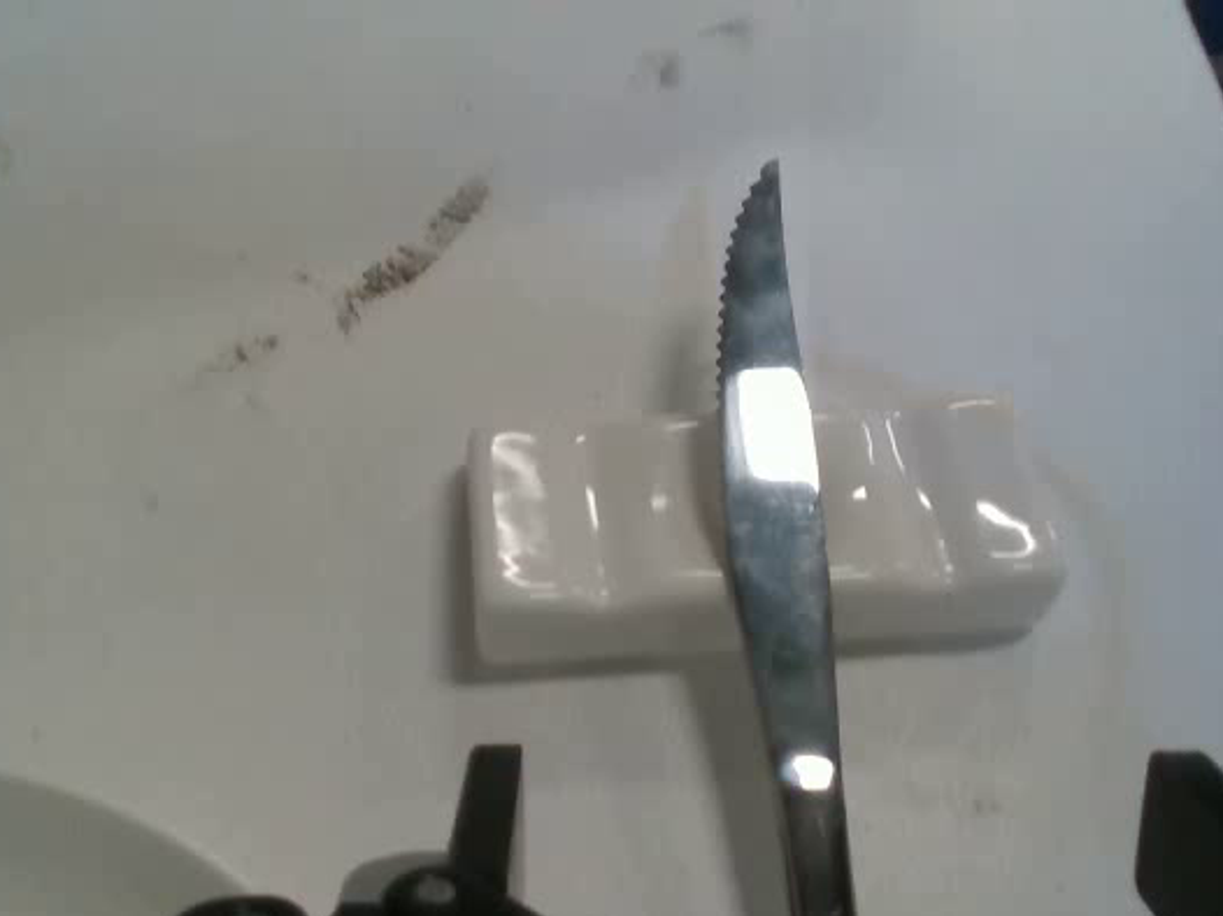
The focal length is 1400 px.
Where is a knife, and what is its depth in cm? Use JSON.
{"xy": [770, 491], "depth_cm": 24.7}
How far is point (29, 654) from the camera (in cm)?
24.9
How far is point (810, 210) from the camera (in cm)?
30.4
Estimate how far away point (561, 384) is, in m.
0.281
